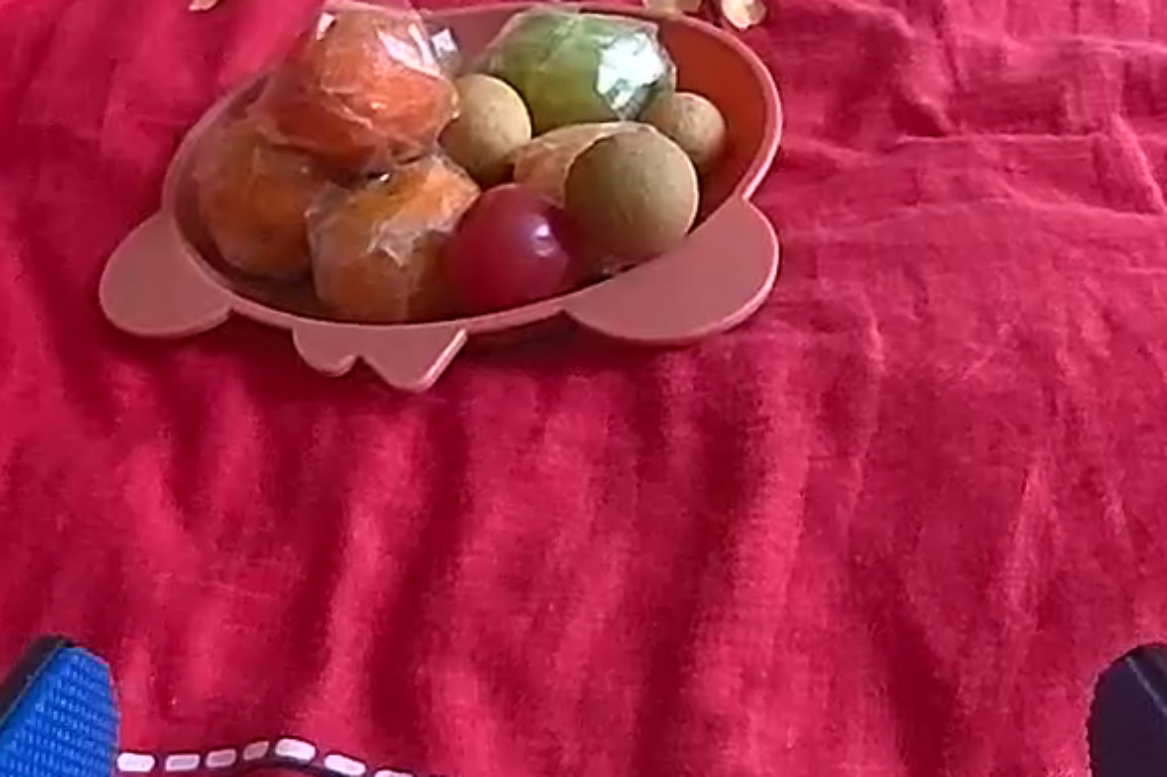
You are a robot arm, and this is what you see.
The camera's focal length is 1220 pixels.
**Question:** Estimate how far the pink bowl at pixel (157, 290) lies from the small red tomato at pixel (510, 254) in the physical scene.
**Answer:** Roughly 8.8 cm in a straight line.

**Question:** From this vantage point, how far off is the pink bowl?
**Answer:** About 27.2 cm from the camera.

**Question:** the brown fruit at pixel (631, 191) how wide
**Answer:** Looks like 2.7 cm.

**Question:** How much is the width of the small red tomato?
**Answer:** Close to 2.6 cm.

